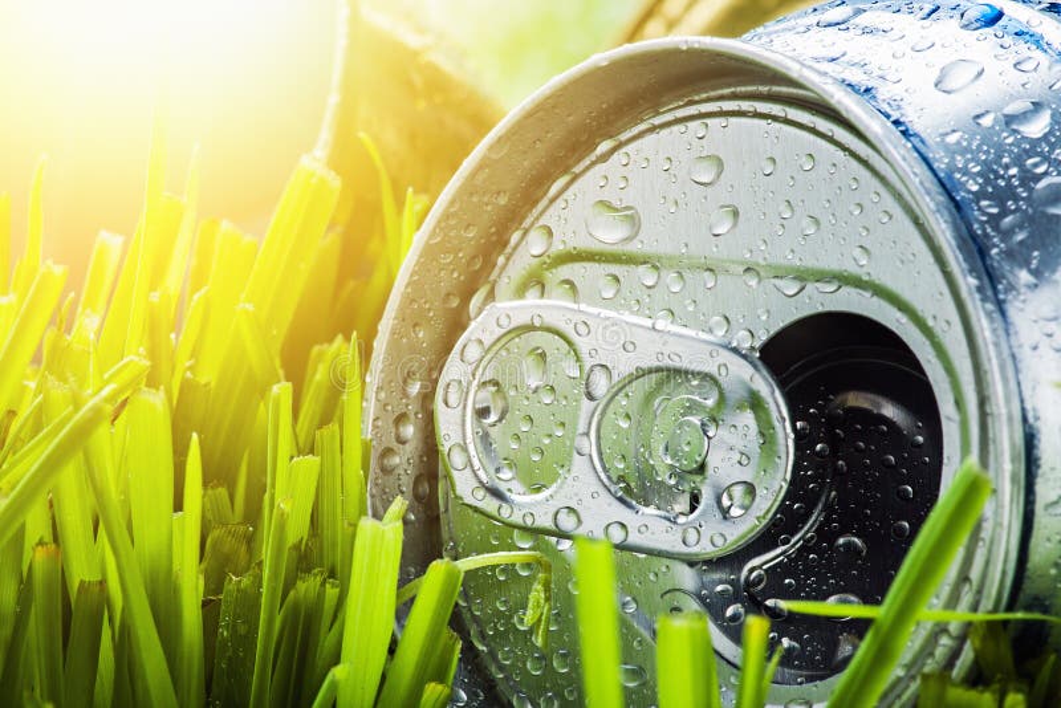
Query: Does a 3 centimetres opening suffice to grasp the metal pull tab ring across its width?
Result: yes
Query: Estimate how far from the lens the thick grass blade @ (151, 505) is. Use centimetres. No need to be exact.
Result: ~10 centimetres
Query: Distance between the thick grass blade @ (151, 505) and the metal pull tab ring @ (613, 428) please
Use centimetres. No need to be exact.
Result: ~3 centimetres
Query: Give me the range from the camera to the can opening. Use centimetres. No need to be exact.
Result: ~11 centimetres
